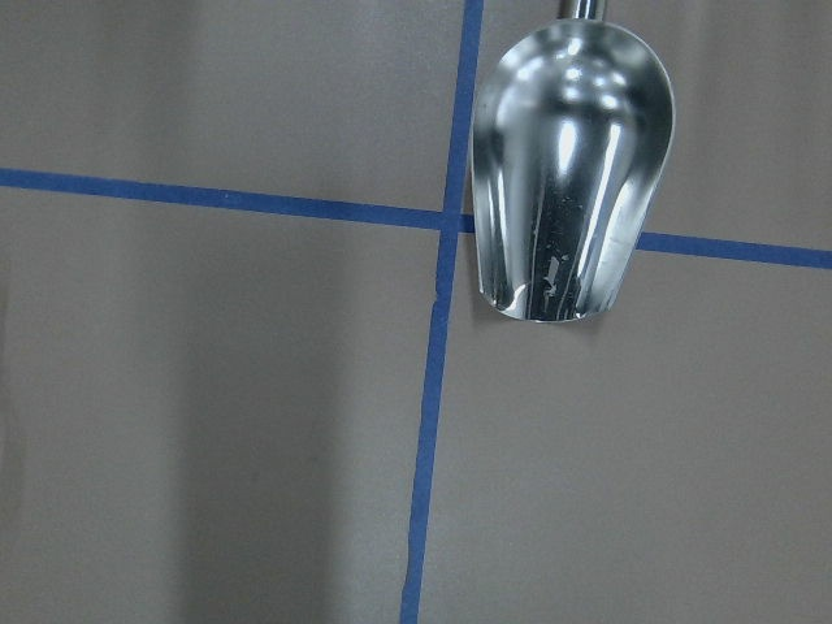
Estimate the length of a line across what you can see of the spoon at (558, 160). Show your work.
Actual size ≈ 9.9 cm
Opposite edges: (472, 160), (664, 160)
Apparent size = 664 − 472 = 192 px
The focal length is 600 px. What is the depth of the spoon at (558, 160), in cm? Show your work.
Distance from the camera = focal length × actual size / apparent size = 600 × 9.9 / 192 = 30.9 cm
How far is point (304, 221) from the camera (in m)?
0.33
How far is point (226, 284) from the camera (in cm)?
33.1
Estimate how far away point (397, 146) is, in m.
0.33
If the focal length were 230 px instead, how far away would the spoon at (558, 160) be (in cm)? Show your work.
Distance from the camera = focal length × actual size / apparent size = 230 × 9.9 / 192 = 11.9 cm
